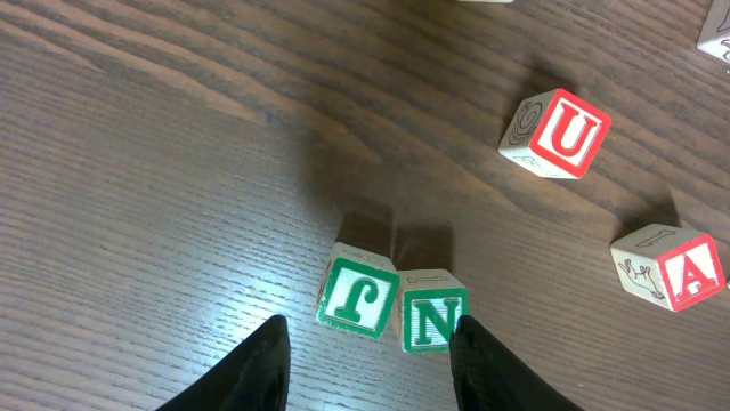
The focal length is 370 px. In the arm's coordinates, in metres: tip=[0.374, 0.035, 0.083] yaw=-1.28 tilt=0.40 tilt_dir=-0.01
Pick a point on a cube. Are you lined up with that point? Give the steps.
Cube: at (358, 290)
Spot straight below the gripper: (347, 275)
Error right in the picture ≈ 0.004 m
Error up in the picture ≈ -0.007 m
Picture right, in the arm's axes = (cos(yaw), sin(yaw)) = (cos(-1.28), sin(-1.28)) = (0.287, -0.958)
Picture up, in the arm's axes = (-sin(yaw), cos(yaw)) = (0.958, 0.287)
Move = error right * picture right + error up * picture up = 0.004 * (0.287, -0.958) + (-0.007) * (0.958, 0.287) = (-0.006, -0.006) m
New position = tip + move = (0.374, 0.035) + (-0.006, -0.006) = (0.368, 0.029) m
Length of the move = sqrt((-0.006)^2 + (-0.006)^2) = 0.008 m
Lined up (within 0.02 m)? 0.008 < 0.02, so yes
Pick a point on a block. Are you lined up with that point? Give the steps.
Block: at (559, 127)
Spot straight below the gripper: (347, 275)
Error right in the picture ≈ 0.091 m
Error up in the picture ≈ 0.064 m
Picture right, in the arm's axes = (cos(yaw), sin(yaw)) = (cos(-1.28), sin(-1.28)) = (0.287, -0.958)
Picture up, in the arm's axes = (-sin(yaw), cos(yaw)) = (0.958, 0.287)
Move = error right * picture right + error up * picture up = 0.091 * (0.287, -0.958) + 0.064 * (0.958, 0.287) = (0.087, -0.069) m
New position = tip + move = (0.374, 0.035) + (0.087, -0.069) = (0.461, -0.034) m
Length of the move = sqrt(0.087^2 + (-0.069)^2) = 0.111 m
Lined up (within 0.02 m)? 0.111 >= 0.02, so no
